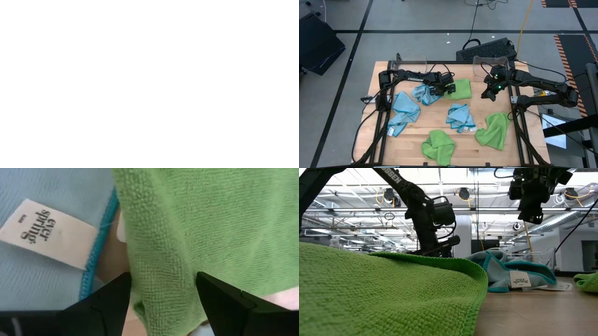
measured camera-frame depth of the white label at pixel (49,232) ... 7 centimeters
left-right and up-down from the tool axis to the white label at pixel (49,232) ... left by 6 centimeters and up by 4 centimeters
